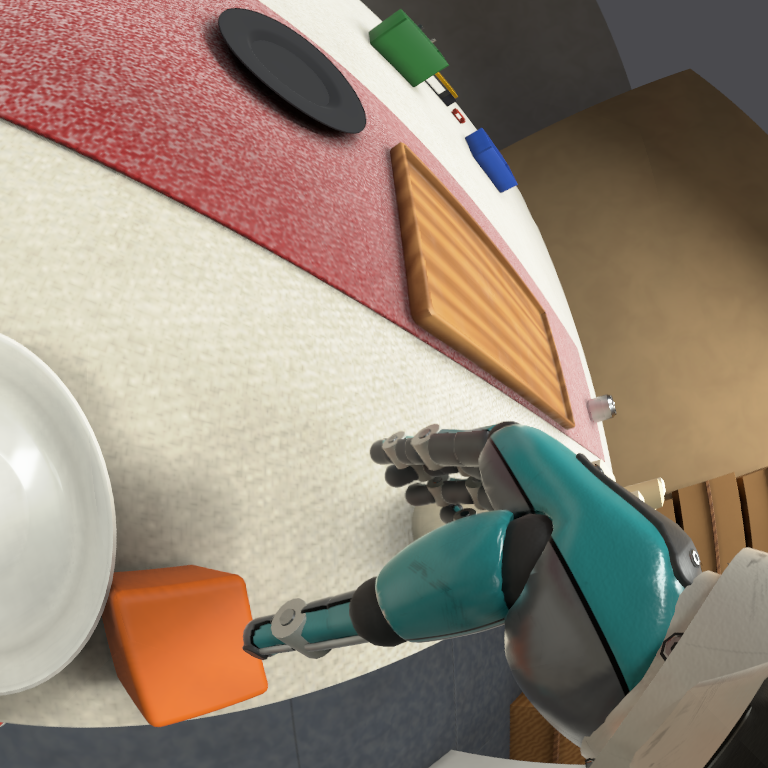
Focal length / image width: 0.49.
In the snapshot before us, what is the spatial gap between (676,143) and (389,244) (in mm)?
4270

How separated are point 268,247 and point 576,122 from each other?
4.902m

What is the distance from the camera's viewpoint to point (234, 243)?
0.222 metres

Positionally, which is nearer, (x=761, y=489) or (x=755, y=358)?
(x=761, y=489)

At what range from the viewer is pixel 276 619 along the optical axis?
0.072 metres

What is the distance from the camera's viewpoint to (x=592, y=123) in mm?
3164

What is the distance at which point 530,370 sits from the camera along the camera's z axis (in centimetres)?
64.9

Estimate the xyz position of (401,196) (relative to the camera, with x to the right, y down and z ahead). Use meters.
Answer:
(0.022, -0.232, 0.428)

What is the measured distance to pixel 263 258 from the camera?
24.0cm

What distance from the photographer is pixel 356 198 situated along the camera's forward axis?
0.360m

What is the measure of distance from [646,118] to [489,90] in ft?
11.110

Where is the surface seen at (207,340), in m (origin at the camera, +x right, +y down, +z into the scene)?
(-0.096, -0.024, 0.189)

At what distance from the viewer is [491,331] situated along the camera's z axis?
532mm

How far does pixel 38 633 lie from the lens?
2.69 inches

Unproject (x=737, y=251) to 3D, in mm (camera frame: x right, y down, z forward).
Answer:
(2901, -1087, 1991)

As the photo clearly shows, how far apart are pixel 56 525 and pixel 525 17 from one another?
7212 millimetres

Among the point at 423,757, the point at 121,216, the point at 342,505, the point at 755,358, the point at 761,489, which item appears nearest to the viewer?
the point at 121,216

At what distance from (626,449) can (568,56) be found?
6.487 metres

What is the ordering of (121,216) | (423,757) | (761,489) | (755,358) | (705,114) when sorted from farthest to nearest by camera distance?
(705,114) → (755,358) → (761,489) → (423,757) → (121,216)

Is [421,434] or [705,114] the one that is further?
[705,114]

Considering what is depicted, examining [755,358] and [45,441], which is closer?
[45,441]

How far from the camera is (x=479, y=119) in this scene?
5626 millimetres

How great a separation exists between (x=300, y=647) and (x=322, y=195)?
0.338 meters
